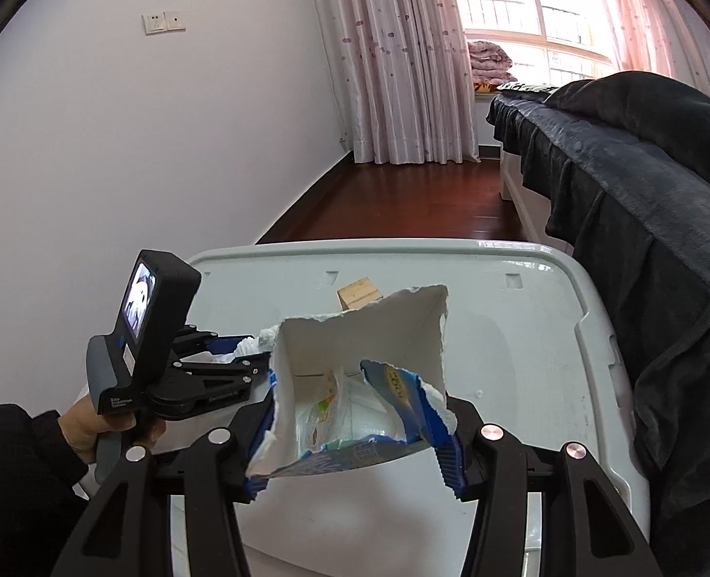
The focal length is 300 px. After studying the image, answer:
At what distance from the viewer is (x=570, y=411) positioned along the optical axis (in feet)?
0.594

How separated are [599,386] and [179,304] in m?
0.318

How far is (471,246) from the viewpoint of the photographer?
0.364 meters

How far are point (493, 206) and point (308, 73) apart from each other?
1192mm

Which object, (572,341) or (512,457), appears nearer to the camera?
(512,457)

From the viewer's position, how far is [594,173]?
0.888ft

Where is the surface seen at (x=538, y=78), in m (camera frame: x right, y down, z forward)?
(1.305, -1.538, 1.434)

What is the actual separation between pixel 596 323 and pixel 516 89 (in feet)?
3.238

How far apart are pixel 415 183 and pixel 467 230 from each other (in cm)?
58.4

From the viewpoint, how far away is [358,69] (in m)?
1.476

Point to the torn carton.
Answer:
(354, 380)

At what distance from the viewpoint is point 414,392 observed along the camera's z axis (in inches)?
3.14

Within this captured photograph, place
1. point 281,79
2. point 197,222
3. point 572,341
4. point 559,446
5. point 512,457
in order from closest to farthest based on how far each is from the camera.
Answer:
point 512,457
point 559,446
point 572,341
point 197,222
point 281,79

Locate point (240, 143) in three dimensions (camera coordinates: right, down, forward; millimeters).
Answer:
(-422, -543, 962)

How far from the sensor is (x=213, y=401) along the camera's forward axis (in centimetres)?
16.7

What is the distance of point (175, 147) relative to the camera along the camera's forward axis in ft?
2.262

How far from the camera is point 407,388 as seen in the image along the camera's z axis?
82 mm

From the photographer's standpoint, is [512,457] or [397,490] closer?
[512,457]
